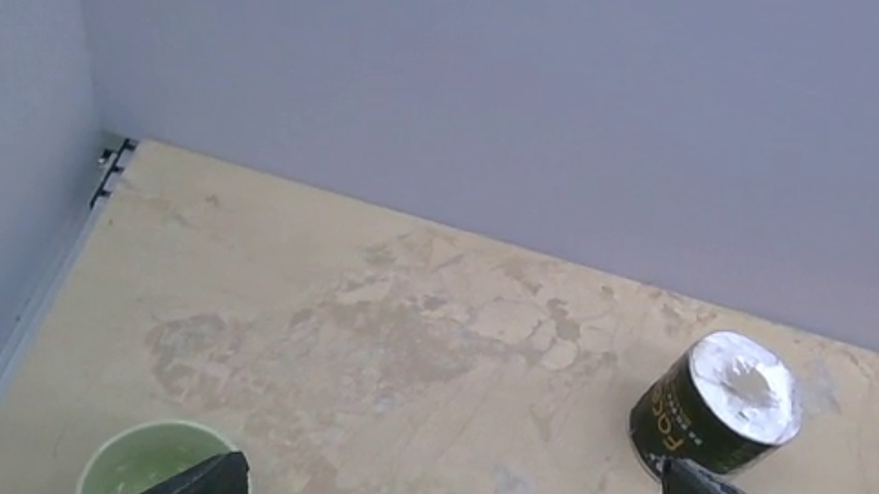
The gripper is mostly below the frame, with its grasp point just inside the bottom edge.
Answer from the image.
Query: The pale green mug at (144,454): left or right of the hand?
a) left b) right
Result: a
Query: What is the remaining forward travel for the fingers to reach the pale green mug at (144,454)?
a) 5.7 inches b) 26.3 inches c) 9.5 inches d) 15.8 inches
Result: a
